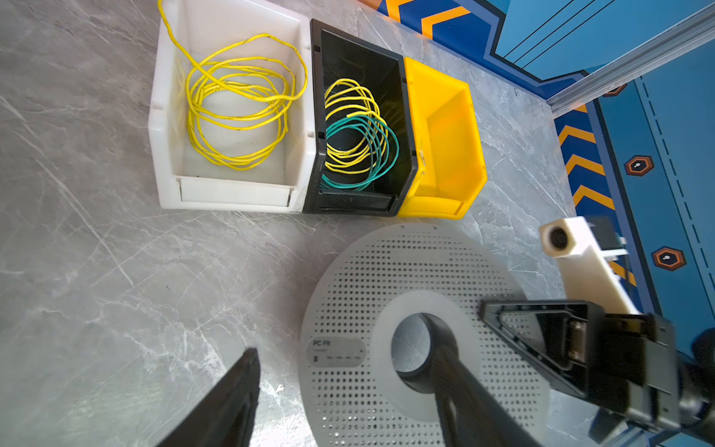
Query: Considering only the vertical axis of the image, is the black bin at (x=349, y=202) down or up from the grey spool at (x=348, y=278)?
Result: up
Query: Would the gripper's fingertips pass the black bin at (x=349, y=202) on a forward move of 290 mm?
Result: yes
